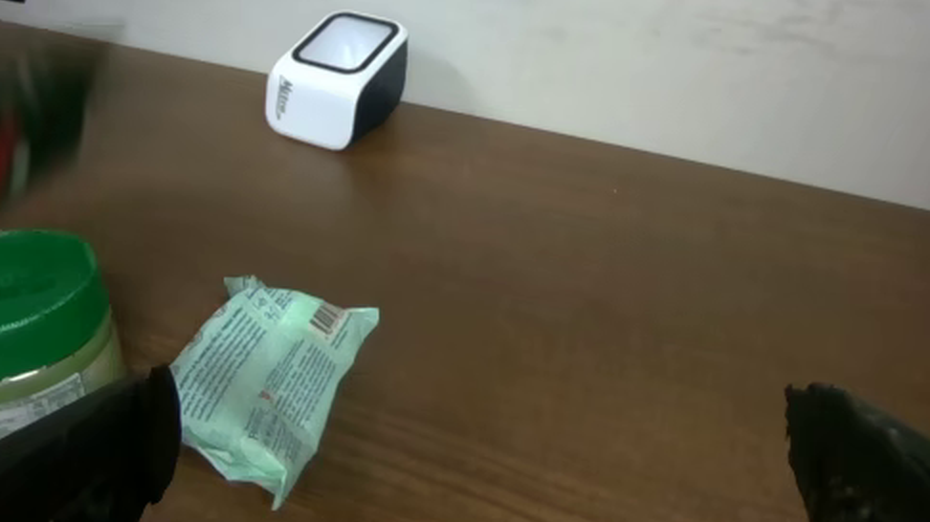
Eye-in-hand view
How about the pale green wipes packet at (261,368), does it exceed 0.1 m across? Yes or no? no
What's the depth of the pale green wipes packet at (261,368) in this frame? approx. 271 mm
